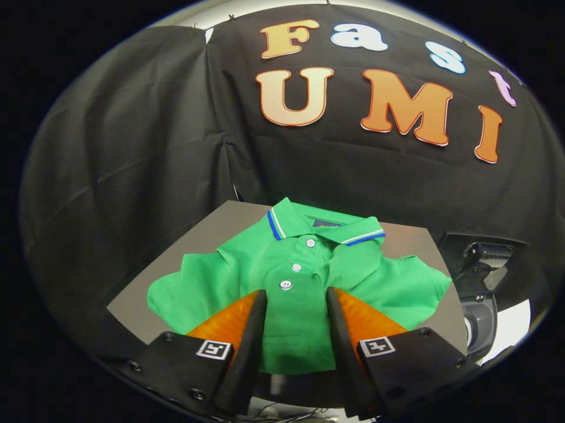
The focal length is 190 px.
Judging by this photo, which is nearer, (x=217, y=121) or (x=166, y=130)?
(x=166, y=130)

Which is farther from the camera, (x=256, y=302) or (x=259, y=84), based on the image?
(x=259, y=84)

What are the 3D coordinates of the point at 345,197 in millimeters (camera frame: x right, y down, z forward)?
(291, -79, 855)

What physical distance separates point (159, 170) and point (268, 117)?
1.782 ft

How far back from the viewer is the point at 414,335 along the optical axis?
0.176 feet

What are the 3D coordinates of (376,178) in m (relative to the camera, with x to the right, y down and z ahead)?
(0.401, -0.169, 0.751)

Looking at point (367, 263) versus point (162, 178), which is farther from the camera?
point (162, 178)

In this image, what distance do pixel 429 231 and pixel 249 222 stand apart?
2.949ft

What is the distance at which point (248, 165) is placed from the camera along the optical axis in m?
0.99

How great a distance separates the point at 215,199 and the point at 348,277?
0.92 meters

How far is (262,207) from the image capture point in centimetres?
37.6

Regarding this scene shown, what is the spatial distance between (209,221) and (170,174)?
22.75 inches

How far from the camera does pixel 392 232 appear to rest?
0.29m

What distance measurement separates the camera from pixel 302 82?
63.3cm

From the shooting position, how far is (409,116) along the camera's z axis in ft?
1.79

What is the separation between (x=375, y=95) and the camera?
559 mm

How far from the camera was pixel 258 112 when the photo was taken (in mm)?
786

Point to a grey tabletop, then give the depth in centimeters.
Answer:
[209,235], 27.9 centimeters

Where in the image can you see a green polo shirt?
(298, 275)
